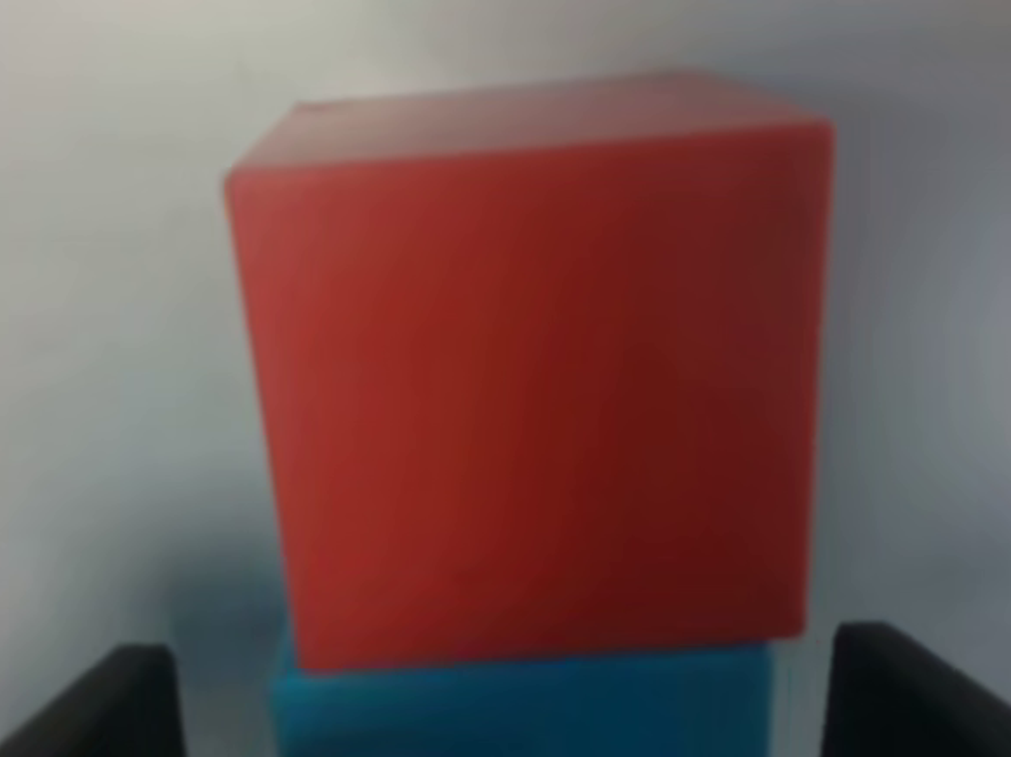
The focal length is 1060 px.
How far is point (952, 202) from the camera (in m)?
0.12
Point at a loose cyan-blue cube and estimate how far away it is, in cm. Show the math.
Pixel: (515, 738)
Endpoints: (279, 739), (768, 739)
Apparent span = 768 - 279 = 489 px
Physical span: about 4.0 cm
Depth = focal length * physical span / apparent span = 1060 * 4.0 / 489 = 8.7 cm
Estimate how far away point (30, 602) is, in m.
0.13
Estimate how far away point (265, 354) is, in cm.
7.4
